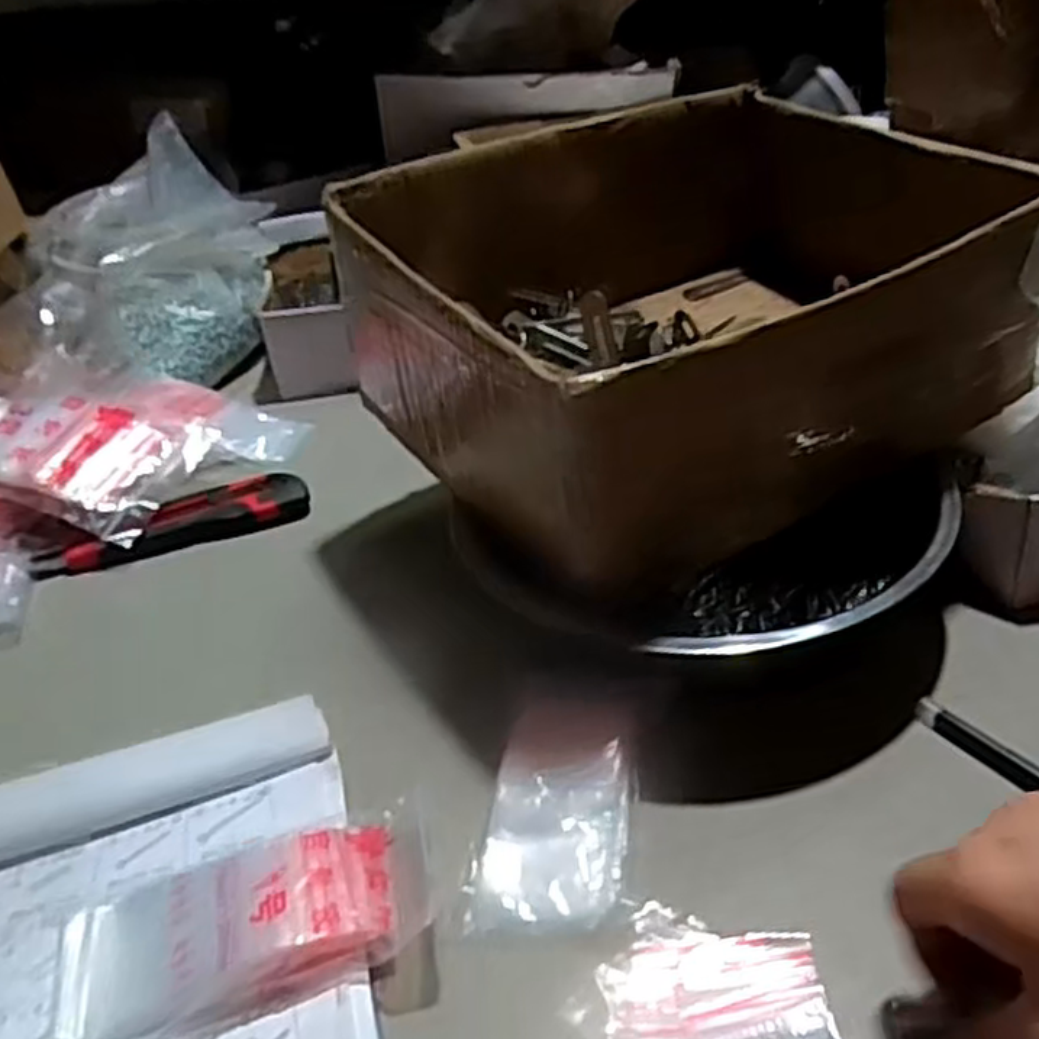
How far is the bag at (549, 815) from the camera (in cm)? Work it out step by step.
Edges: (567, 698), (539, 933)
True span across the line of sight ≈ 9.9 cm
Span in pixels = sqrt((567 - 539)^2 + (933 - 698)^2) = 237 px
Focal length ≈ 980 px
Depth = focal length * true span / span in pixels = 980 * 9.9 / 237 = 40.9 cm
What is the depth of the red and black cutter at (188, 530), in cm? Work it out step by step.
Edges: (30, 561), (309, 491)
True span across the line of sight ≈ 17.5 cm
Span in pixels = sqrt((309 - 30)^2 + (561 - 491)^2) = 288 px
Depth = focal length * true span / span in pixels = 980 * 17.5 / 288 = 59.5 cm
